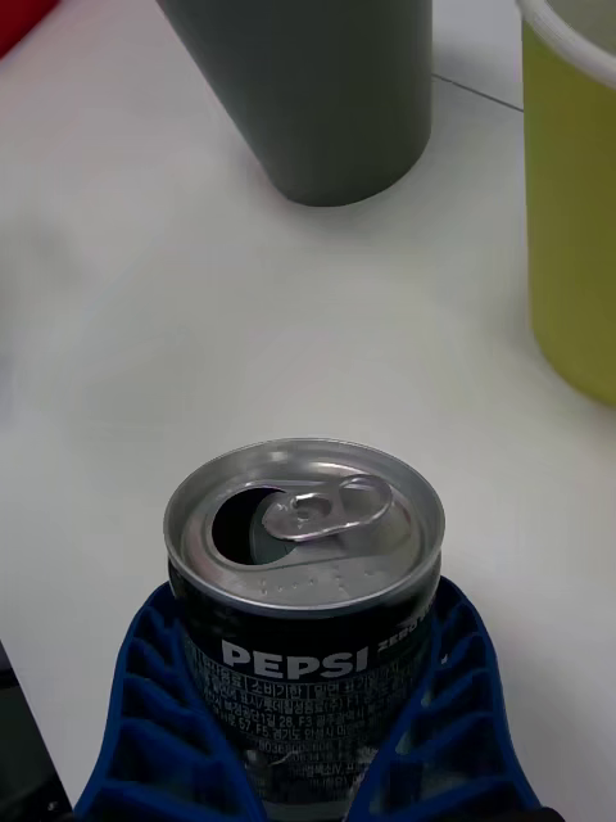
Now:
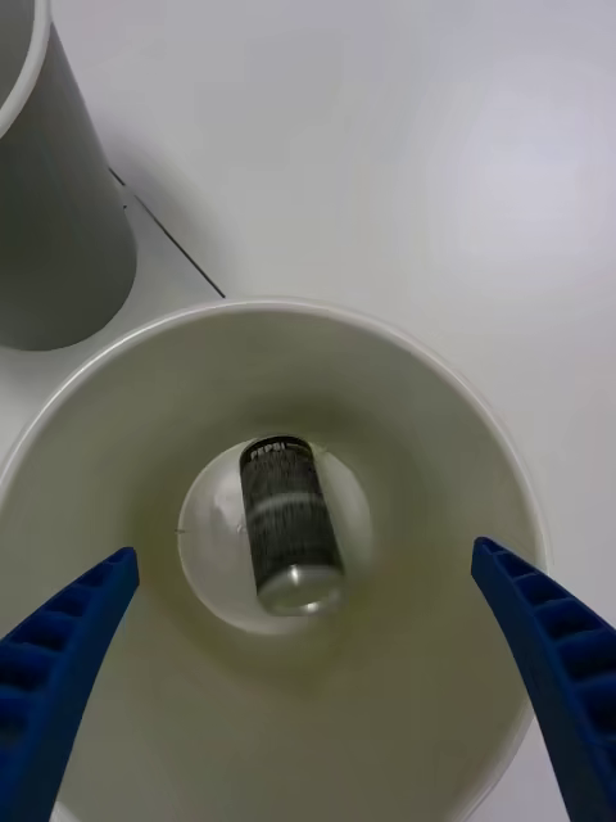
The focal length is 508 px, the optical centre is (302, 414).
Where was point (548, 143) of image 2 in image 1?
out of view
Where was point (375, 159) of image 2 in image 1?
out of view
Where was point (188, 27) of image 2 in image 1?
out of view
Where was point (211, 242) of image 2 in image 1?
[505, 76]
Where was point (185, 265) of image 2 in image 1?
[483, 102]
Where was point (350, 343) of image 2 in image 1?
out of view
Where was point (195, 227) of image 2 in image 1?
[486, 71]
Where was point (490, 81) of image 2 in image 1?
out of view
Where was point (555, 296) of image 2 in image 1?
out of view
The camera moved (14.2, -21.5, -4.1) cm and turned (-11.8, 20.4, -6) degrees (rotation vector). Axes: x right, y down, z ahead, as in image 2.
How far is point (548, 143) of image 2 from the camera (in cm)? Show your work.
In image 1: out of view, so can't triangulate
Depth ≈ 48.8 cm
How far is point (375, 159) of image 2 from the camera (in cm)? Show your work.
In image 1: out of view, so can't triangulate
Depth ≈ 47.1 cm
